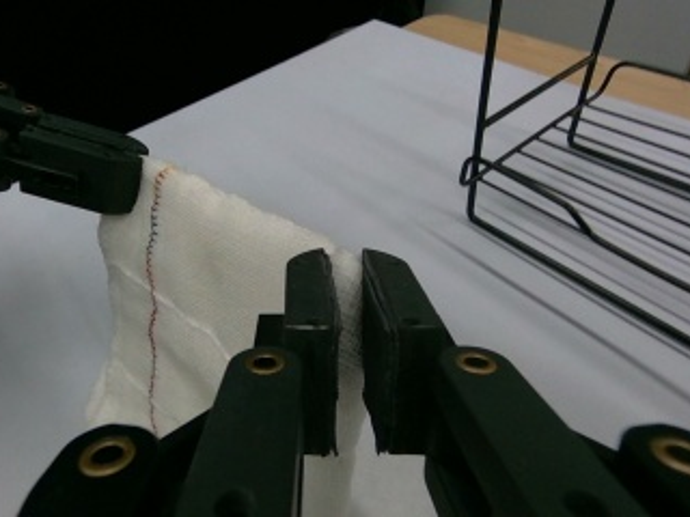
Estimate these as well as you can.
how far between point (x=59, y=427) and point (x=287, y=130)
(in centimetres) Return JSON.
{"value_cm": 27.1}
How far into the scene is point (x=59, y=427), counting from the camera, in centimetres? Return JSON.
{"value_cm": 21.7}
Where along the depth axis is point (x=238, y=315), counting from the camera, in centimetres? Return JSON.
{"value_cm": 14.6}
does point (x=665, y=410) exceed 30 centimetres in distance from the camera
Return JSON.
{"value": false}
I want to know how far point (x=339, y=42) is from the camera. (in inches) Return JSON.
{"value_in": 19.6}
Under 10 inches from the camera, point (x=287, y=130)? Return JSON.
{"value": false}
